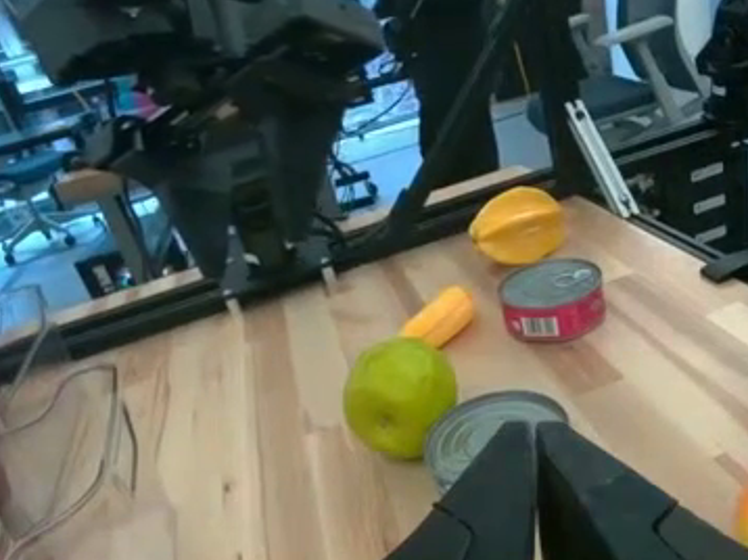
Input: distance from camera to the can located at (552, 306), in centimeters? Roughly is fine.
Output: 51
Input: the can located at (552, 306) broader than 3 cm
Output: Yep.
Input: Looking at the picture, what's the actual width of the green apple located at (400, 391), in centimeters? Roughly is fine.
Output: 6
